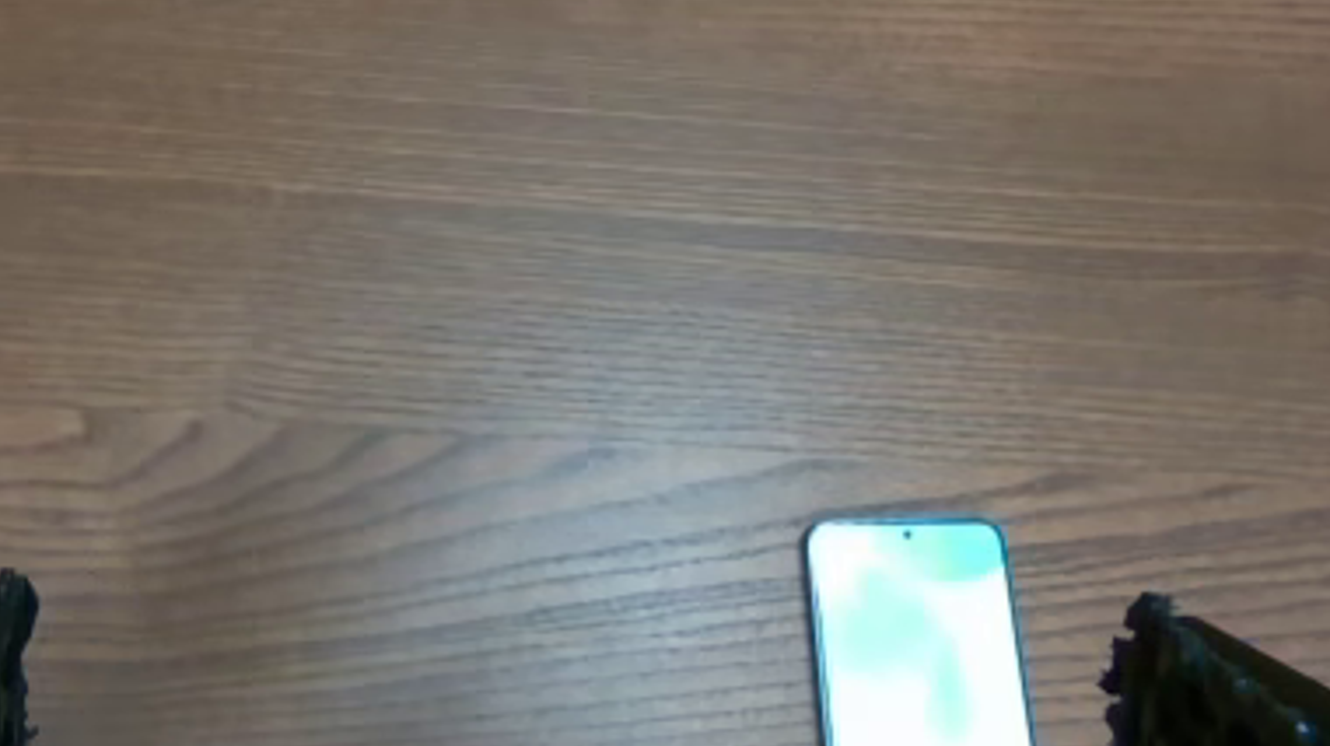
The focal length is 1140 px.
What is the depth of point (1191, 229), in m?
0.486
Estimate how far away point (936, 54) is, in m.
0.497
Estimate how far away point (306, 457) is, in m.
0.401
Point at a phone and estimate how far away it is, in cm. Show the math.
Position in the image: (918, 646)
Edges: (824, 715), (1026, 696)
Size in pixels = sqrt((1026 - 824)^2 + (715 - 696)^2) = 203 px
Actual size ≈ 7.5 cm
Depth = focal length * actual size / size in pixels = 1140 * 7.5 / 203 = 42.1 cm
